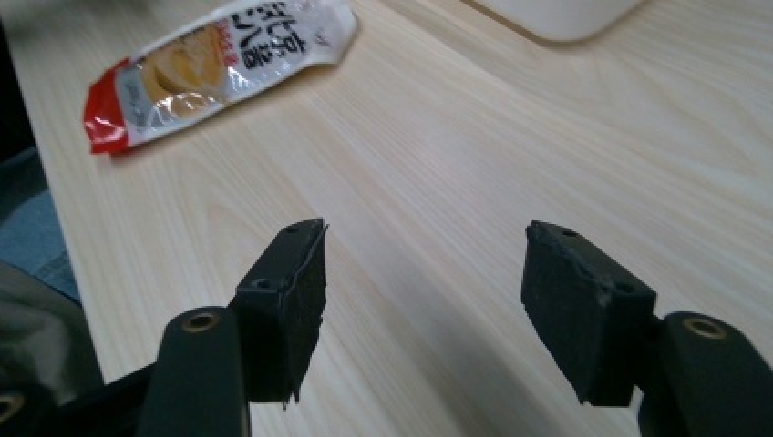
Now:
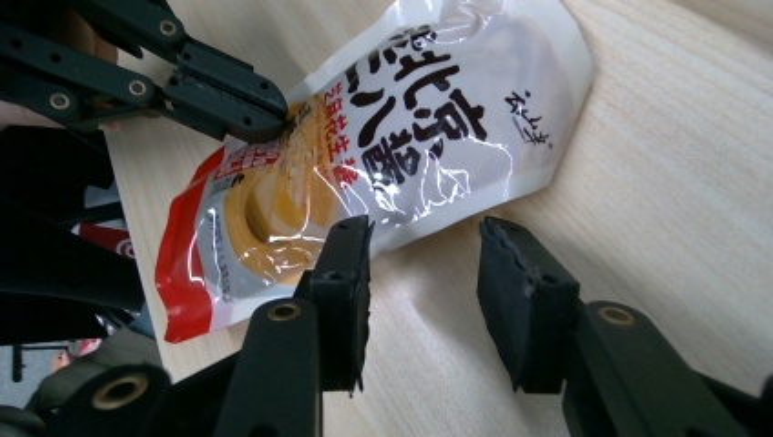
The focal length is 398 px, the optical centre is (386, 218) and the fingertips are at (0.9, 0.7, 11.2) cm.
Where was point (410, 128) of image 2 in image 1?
[269, 43]
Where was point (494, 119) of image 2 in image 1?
[310, 45]
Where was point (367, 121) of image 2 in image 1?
[245, 36]
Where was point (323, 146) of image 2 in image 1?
[216, 46]
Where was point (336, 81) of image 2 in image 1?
[223, 18]
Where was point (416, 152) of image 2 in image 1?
[271, 53]
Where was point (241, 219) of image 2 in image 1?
[154, 81]
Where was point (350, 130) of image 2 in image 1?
[234, 40]
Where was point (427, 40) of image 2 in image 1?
[281, 7]
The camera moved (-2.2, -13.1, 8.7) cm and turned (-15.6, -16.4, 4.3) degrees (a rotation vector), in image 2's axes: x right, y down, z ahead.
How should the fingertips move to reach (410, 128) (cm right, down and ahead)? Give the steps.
In image 1: (269, 43)
Lens distortion: small
With the camera's turn undone = (269, 43) rotated by (15.6, 16.4, -4.3) degrees = (359, -88)
Disparity in y = -88 - 128 = -216 px
Pixels from centre = -88 - 218 = -306 px
Depth = (focal length * move down - pixels from centre * move ahead) / disparity = (398 * (-13.1) - (-306) * 8.7) / (-216) = (-5213.8 - (-2662.2)) / (-216) = -2551.6 / (-216) = 11.8 cm
Right of the camera = (x - centre x) * depth / focal length = (410 - 386) * 11.8 / 398 = 0.7 cm
Down from the camera = (y - centre y) * depth / focal length = (128 - 218) * 11.8 / 398 = -2.7 cm
Offset = (right, down, depth) - fingertips = (0.7, -2.7, 11.8) - (0.9, 0.7, 11.2) = (-0.2, -3.4, 0.6) cm
Between the fingers? no
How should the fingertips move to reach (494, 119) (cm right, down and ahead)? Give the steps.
In image 1: (310, 45)
Lens distortion: small
With the camera's turn undone = (310, 45) rotated by (15.6, 16.4, -4.3) degrees = (403, -97)
Disparity in y = -97 - 119 = -216 px
Pixels from centre = -97 - 218 = -315 px
Depth = (focal length * move down - pixels from centre * move ahead) / disparity = (398 * (-13.1) - (-315) * 8.7) / (-216) = (-5213.8 - (-2740.5)) / (-216) = -2473.3 / (-216) = 11.5 cm
Right of the camera = (x - centre x) * depth / focal length = (494 - 386) * 11.5 / 398 = 3.1 cm
Down from the camera = (y - centre y) * depth / focal length = (119 - 218) * 11.5 / 398 = -2.9 cm
Offset = (right, down, depth) - fingertips = (3.1, -2.9, 11.5) - (0.9, 0.7, 11.2) = (2.2, -3.6, 0.3) cm
Between the fingers? no
